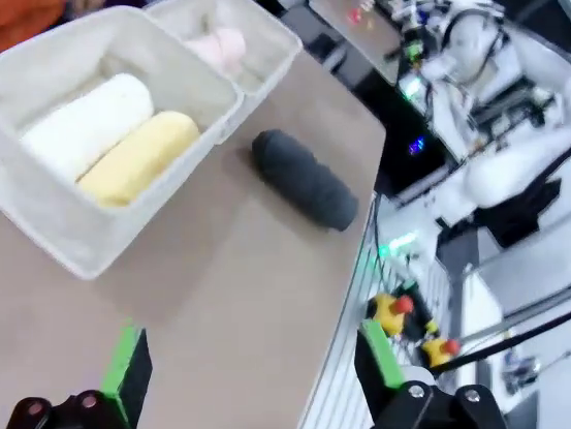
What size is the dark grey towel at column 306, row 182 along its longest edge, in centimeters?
21.0 centimeters
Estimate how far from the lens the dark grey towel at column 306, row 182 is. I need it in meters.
0.589 meters
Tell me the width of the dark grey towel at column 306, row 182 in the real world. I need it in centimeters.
7.8 centimeters
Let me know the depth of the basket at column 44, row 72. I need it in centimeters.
38.2 centimeters
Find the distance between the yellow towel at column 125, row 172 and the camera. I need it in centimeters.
39.1 centimeters
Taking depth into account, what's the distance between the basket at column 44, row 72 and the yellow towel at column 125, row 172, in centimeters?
17.1 centimeters
